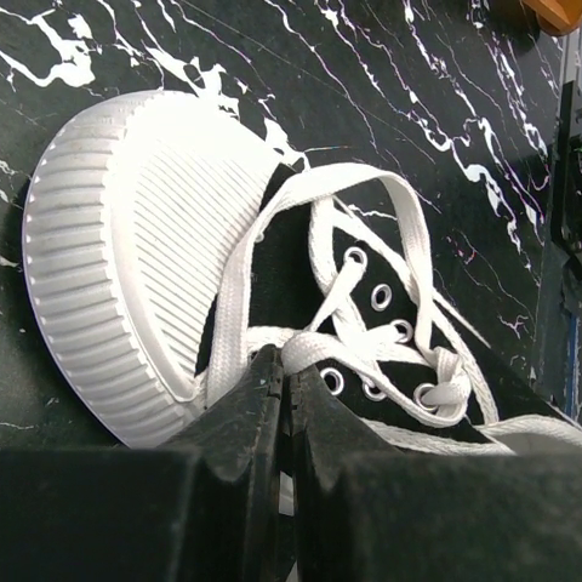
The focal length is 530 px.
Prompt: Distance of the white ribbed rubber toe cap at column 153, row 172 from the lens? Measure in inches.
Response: 4.9 inches

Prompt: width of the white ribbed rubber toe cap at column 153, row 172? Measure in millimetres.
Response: 47 millimetres

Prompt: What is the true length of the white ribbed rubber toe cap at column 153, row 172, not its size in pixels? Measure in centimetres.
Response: 8.1 centimetres

